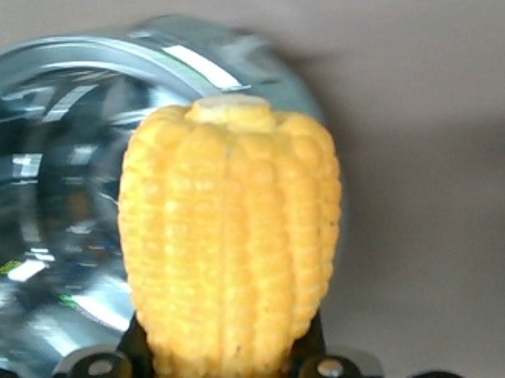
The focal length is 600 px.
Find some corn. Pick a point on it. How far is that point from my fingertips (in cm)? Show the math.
Where the fingertips would meet: at (234, 323), depth ~ 16.4 cm
Corn: at (230, 188), depth ~ 11.9 cm
Forward = object depth - fingertip depth = 11.9 - 16.4 = -4.5 cm
Right of the fingertips ~ 0.2 cm
Down from the fingertips ~ -4.3 cm
Straight-line distance = sqrt(forward**2 + right**2 + down**2) = sqrt((-4.5)**2 + 0.2**2 + (-4.3)**2) = 6.2 cm
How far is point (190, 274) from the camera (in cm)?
12.1
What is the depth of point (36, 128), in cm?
35.0
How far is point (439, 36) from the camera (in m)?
0.387
